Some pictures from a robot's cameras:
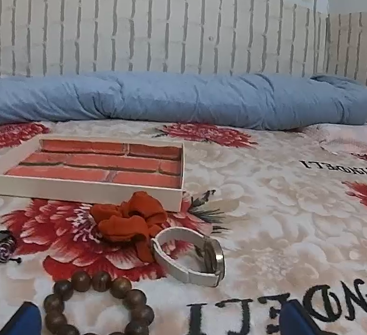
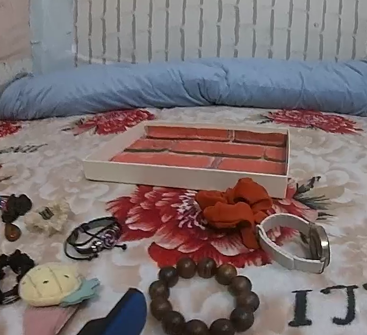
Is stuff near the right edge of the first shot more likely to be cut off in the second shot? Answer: yes
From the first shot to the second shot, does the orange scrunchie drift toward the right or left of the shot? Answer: right
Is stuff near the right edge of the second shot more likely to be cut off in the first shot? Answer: no
